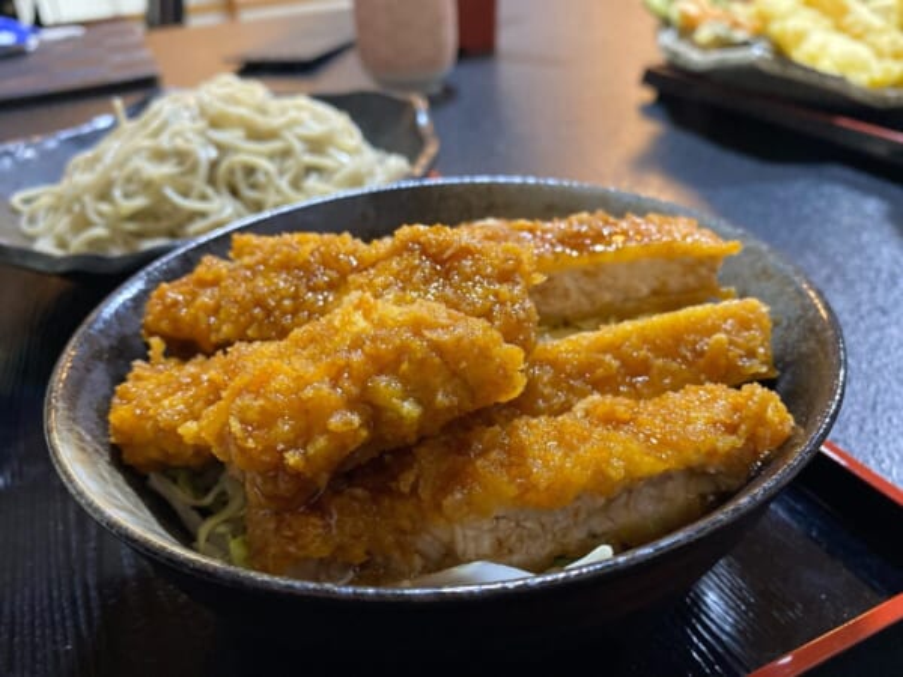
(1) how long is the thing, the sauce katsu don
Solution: 138 millimetres
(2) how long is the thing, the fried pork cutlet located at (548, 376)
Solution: 146 millimetres
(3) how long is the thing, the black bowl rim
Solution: 141 millimetres
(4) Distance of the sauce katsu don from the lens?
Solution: 241 millimetres
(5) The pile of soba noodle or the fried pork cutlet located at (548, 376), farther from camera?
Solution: the pile of soba noodle
